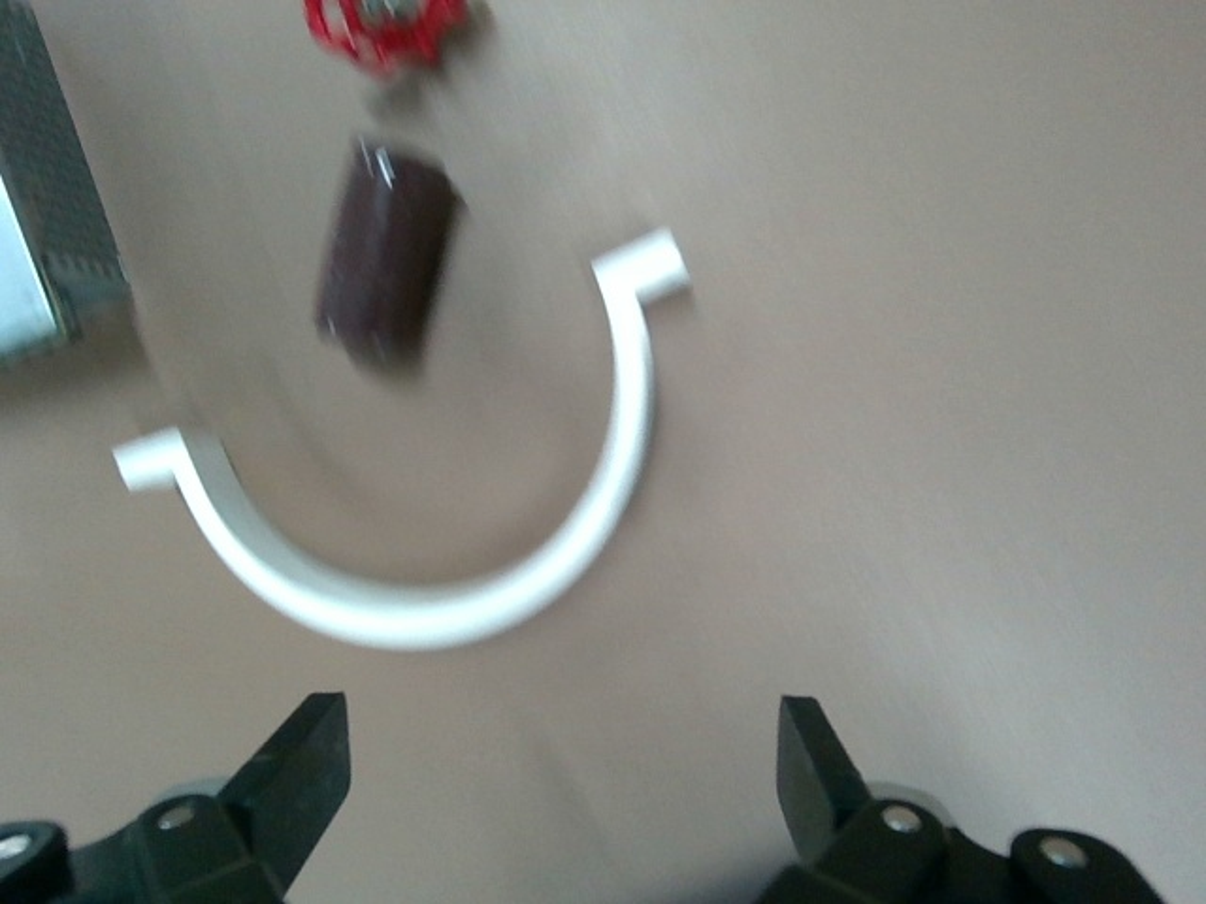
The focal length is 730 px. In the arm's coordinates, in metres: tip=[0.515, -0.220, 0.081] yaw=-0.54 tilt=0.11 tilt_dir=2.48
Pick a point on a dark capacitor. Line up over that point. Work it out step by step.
Dark capacitor: at (387, 251)
Going straight down, the gripper lands at: (606, 621)
Gap right in the image ≈ -0.062 m
Gap up in the image ≈ 0.124 m
Image right, in the arm's axes = (cos(yaw), sin(yaw)) = (cos(-0.54), sin(-0.54)) = (0.858, -0.514)
Image up, in the arm's axes = (-sin(yaw), cos(yaw)) = (0.514, 0.858)
Move = gap right · image right + gap up · image up = -0.062 · (0.858, -0.514) + 0.124 · (0.514, 0.858) = (0.011, 0.138) m
New position = tip + move = (0.515, -0.220) + (0.011, 0.138) = (0.526, -0.082) m
Distance to move = √(0.011² + 0.138²) = 0.138 m
Lined up before the move (within 0.02 m)? 0.138 ≥ 0.02, so no
